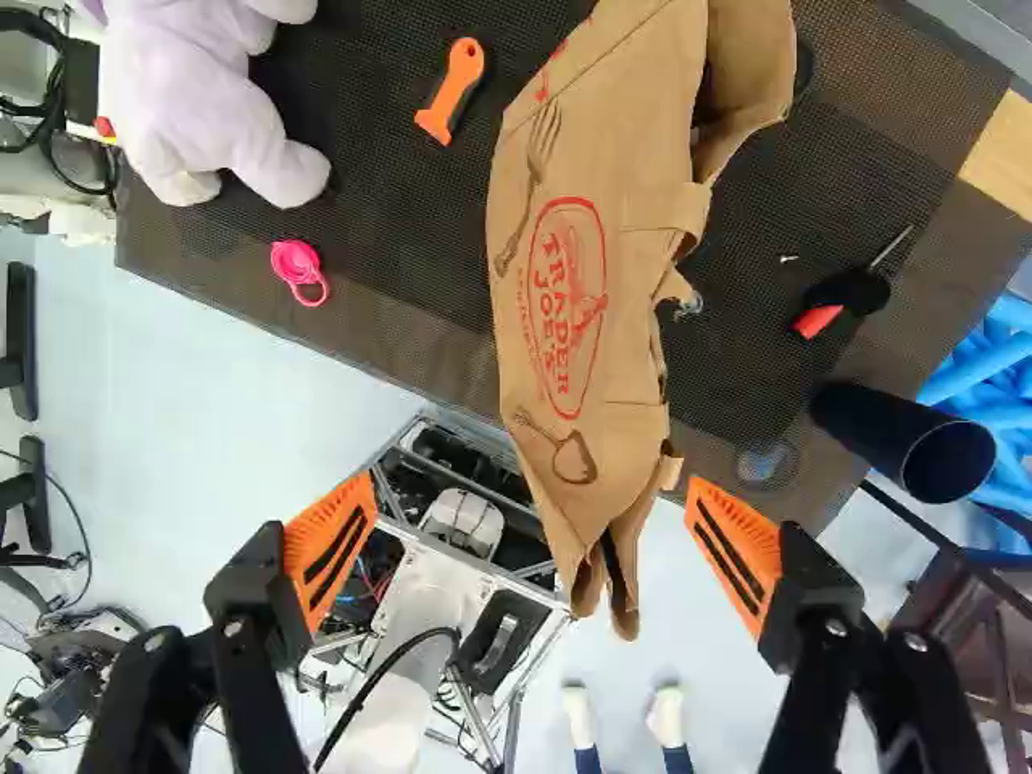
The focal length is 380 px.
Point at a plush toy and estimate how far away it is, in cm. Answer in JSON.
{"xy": [202, 97], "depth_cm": 34.8}
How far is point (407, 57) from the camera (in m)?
0.424
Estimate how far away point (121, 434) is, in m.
1.400
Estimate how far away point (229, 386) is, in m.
1.304
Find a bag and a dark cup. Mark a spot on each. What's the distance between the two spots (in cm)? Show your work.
Bag: at (549, 339), depth ≈ 38.5 cm
Dark cup: at (871, 423), depth ≈ 41.0 cm
Gap in the image plane ≈ 36.1 cm
Depth gap = 41.0 − 38.5 = 2.5 cm
Straight-line distance = √(gap in the image plane² + depth gap²) = √(36.1² + 2.5²) = 36.2 cm
